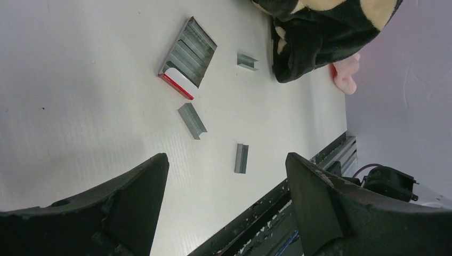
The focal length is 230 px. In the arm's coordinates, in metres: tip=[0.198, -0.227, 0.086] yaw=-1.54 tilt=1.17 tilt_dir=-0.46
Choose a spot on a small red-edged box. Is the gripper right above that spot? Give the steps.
Small red-edged box: pixel (183, 71)
Spot straight below the gripper: (159, 154)
Gap right in the image ~ 0.017 m
Gap up in the image ~ 0.077 m
Image right, in the arm's axes = (cos(yaw), sin(yaw)) = (cos(-1.54), sin(-1.54)) = (0.031, -1.000)
Image up, in the arm's axes = (-sin(yaw), cos(yaw)) = (1.000, 0.031)
Move = gap right * image right + gap up * image up = 0.017 * (0.031, -1.000) + 0.077 * (1.000, 0.031) = (0.078, -0.015) m
Target = tip + move = (0.198, -0.227) + (0.078, -0.015) = (0.276, -0.242) m
Distance to move = sqrt(0.078**2 + (-0.015)**2) = 0.079 m
Lined up (within 0.02 m)? 0.079 >= 0.02, so no
